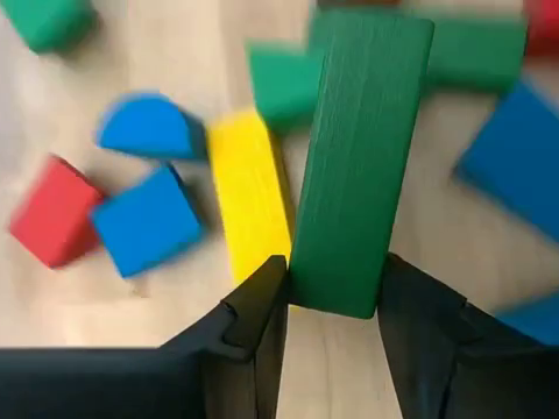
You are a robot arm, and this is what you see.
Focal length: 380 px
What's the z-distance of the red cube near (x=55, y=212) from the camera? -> about 0.153 meters
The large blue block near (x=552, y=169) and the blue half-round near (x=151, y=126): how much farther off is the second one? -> about 0.024 meters
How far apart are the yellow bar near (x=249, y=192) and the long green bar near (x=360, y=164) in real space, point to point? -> about 0.055 meters
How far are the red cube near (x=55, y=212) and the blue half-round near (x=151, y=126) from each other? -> about 0.057 meters
